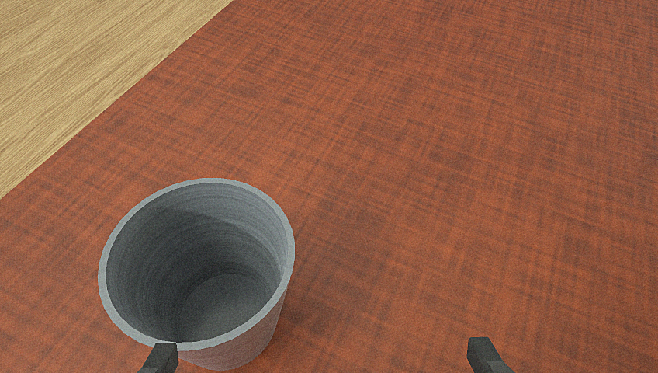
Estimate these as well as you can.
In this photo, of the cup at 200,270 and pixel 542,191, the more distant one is pixel 542,191.
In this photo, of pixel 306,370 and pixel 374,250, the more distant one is pixel 374,250.
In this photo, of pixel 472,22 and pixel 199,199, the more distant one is pixel 472,22.
